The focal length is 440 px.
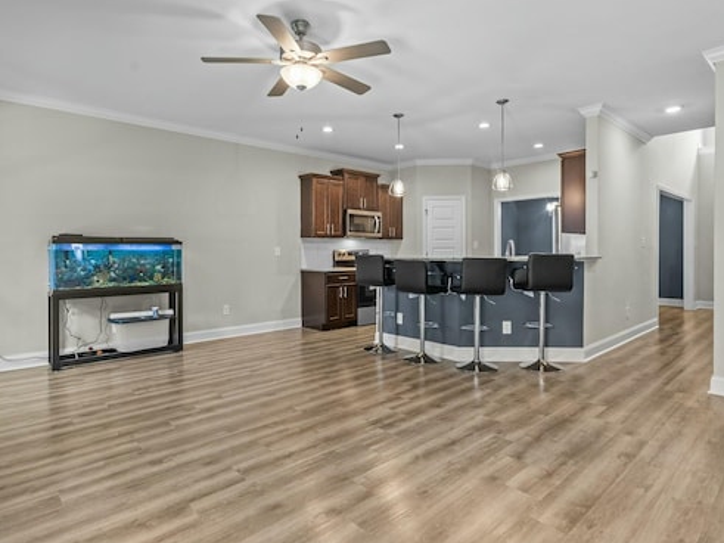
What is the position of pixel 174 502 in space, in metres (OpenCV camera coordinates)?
(-0.85, 1.05, 2.06)

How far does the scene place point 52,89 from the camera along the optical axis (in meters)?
4.16

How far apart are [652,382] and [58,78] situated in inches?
230

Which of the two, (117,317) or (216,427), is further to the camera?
(117,317)

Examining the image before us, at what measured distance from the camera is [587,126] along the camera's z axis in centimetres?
479

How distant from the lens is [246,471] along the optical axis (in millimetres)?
2335

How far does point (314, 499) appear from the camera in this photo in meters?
2.07

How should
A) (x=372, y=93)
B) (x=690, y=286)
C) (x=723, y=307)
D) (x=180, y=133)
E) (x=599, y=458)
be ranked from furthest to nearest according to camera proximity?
(x=690, y=286)
(x=180, y=133)
(x=372, y=93)
(x=723, y=307)
(x=599, y=458)

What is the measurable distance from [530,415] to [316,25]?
3054 millimetres

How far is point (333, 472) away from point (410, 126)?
439 centimetres

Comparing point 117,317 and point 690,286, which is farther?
point 690,286

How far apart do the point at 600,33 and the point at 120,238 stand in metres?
4.75

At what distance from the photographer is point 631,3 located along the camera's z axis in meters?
2.69

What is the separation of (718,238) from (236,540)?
12.9 feet

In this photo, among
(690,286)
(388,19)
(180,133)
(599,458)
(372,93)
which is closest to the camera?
(599,458)

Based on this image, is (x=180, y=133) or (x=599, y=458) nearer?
(x=599, y=458)

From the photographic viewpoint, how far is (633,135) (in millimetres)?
5473

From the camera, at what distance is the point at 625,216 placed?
17.5 ft

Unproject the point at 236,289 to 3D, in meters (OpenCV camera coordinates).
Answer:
(-1.68, 0.24, 5.96)

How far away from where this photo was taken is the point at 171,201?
5374mm

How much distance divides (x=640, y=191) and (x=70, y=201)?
22.3 ft

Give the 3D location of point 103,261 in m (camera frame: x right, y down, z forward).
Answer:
(-2.68, -0.10, 4.63)

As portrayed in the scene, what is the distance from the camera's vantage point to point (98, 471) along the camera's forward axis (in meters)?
2.36
